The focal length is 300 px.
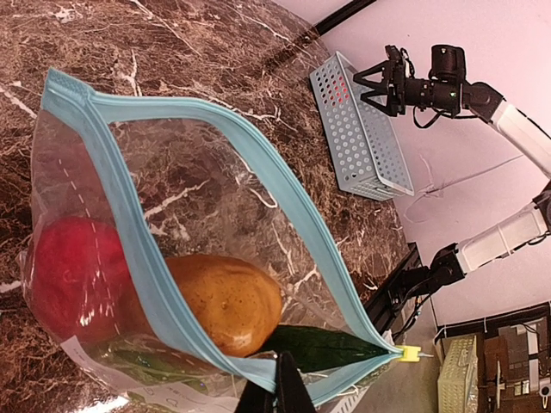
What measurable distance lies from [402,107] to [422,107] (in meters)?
0.040

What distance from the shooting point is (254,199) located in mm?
349

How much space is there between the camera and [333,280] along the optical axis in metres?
0.123

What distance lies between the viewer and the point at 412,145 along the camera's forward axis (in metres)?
0.734

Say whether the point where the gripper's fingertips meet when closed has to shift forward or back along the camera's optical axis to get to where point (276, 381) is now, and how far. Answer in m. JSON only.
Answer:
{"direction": "back", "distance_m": 0.019}

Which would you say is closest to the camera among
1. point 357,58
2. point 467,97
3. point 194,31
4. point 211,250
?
point 211,250

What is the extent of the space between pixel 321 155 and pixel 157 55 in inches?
12.44

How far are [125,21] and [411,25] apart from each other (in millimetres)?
753

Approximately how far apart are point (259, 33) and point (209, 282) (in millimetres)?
527

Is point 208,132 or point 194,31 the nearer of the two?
point 208,132

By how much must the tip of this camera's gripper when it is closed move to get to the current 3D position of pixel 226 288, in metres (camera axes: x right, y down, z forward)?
(-0.020, -0.019, 0.032)

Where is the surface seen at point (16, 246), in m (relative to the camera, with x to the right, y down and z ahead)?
(-0.179, 0.028, 0.156)

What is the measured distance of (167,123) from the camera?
290 mm

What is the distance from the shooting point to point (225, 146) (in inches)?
13.43

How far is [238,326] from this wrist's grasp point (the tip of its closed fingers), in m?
0.029

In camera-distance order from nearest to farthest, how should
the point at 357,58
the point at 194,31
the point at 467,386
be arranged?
the point at 194,31 → the point at 467,386 → the point at 357,58

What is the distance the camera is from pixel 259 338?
0.404 feet

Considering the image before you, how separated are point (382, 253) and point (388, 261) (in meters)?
0.031

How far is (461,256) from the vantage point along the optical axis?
483 millimetres

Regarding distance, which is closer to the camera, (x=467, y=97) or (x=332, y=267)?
(x=332, y=267)

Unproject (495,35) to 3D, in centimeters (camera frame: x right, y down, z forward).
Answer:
(59.2, -44.7, 51.6)

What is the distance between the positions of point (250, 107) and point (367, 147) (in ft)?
0.677

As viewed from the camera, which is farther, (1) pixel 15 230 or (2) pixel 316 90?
(2) pixel 316 90

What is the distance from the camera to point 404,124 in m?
0.739

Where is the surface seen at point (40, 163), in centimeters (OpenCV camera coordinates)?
(-17.6, -3.4, 18.0)

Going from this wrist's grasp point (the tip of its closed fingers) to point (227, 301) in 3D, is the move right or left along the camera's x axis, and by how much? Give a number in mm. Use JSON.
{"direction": "left", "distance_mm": 20}

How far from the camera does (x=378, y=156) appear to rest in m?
0.657
